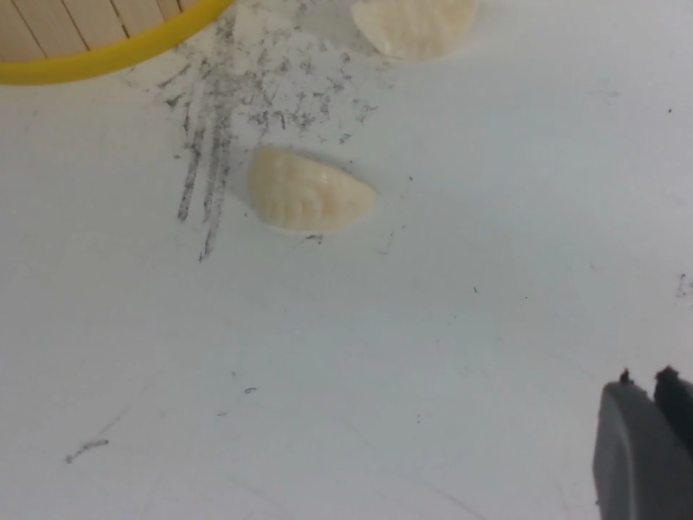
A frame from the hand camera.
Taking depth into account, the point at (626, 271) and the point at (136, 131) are 0.232m apart.
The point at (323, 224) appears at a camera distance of 0.291m.
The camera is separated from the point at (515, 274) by 0.278m.
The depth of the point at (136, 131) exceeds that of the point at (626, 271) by 0.043m.
